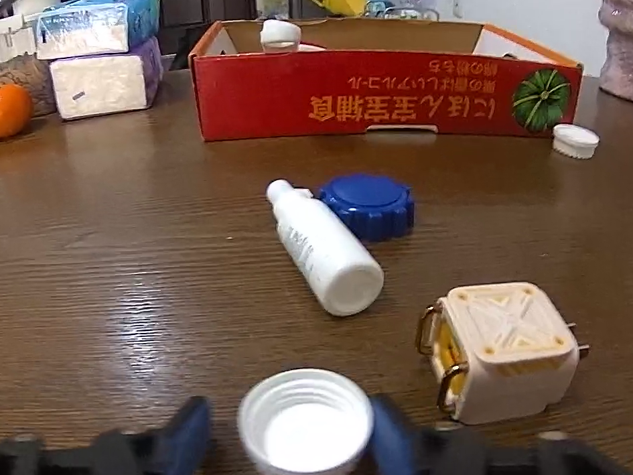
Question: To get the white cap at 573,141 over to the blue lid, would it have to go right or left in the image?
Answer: Left.

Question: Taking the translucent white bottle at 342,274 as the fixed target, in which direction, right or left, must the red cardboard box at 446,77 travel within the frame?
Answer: Left.

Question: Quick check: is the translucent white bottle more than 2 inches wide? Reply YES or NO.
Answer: NO.

